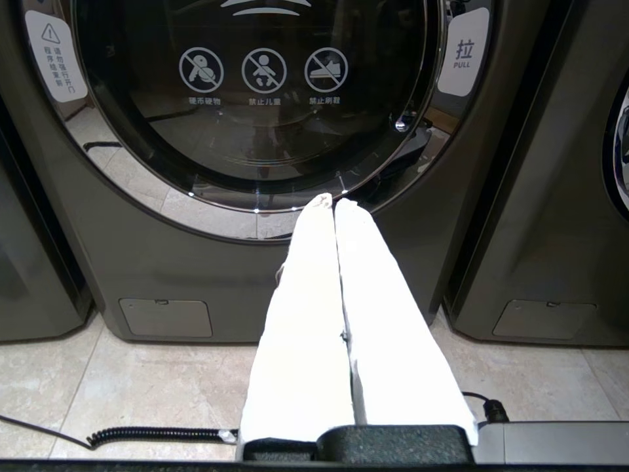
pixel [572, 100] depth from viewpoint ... 0.569 m
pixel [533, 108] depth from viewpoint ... 0.606 m
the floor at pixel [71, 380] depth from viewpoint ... 0.787 m
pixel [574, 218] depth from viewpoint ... 0.676 m
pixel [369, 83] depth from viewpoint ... 0.541 m
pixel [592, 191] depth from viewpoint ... 0.643 m
